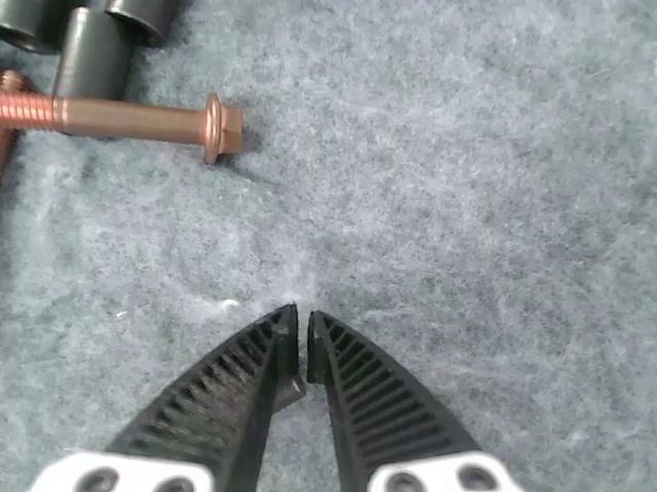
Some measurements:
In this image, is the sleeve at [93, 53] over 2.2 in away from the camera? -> yes
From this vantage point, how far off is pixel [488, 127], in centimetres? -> 14.8 cm
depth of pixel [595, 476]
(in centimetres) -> 13.5 cm
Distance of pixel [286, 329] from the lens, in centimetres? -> 11.5 cm
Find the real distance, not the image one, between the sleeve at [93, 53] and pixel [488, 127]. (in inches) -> 4.7 in
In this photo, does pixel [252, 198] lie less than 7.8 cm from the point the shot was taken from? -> no
